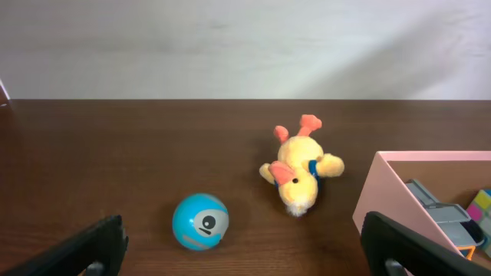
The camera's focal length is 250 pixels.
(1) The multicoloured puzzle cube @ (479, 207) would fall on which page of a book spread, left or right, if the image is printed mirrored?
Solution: left
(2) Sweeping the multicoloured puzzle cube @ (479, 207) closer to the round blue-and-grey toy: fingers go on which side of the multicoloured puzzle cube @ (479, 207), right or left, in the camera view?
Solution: right
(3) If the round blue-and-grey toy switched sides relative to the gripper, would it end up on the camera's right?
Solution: yes
